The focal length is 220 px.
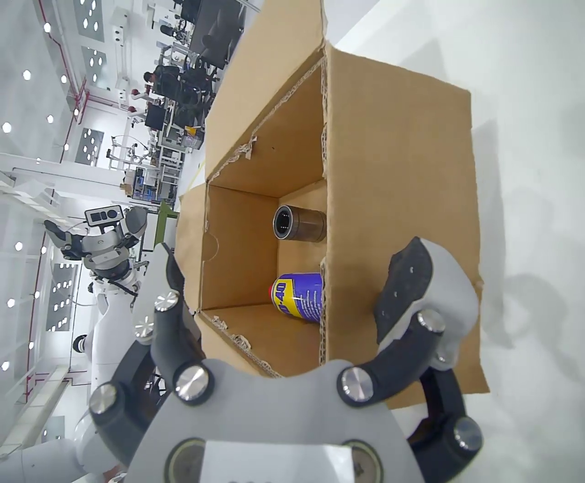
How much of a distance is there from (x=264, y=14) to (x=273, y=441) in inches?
12.91

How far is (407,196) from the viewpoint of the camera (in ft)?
0.449

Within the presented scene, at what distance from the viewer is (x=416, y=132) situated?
0.467ft

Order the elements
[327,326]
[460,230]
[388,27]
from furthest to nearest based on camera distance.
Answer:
[388,27] > [460,230] > [327,326]

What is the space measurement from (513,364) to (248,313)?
332mm

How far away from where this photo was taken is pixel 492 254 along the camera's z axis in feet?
0.590

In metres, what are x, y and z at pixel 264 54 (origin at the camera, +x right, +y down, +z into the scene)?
(-0.020, -0.184, 0.215)

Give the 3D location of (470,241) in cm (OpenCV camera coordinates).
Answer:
(13.7, 0.6, 15.3)

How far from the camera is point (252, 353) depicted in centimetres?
21.7

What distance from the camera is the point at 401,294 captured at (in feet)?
0.259

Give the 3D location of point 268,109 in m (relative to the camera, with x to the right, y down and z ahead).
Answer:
(-0.017, -0.122, 0.212)

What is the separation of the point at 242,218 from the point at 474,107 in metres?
0.374

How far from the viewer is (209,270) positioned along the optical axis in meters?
0.391

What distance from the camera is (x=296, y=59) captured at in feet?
0.550

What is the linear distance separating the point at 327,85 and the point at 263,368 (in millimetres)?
223

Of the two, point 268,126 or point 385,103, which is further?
point 268,126

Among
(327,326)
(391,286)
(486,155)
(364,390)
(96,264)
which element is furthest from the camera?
(96,264)

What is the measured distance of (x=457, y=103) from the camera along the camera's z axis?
6.20 inches

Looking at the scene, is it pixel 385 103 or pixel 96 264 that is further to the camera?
pixel 96 264

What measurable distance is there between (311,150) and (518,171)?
20.5 cm

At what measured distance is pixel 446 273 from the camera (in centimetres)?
7.2

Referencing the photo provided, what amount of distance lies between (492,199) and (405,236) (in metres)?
0.125

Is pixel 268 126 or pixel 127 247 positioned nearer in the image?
pixel 268 126
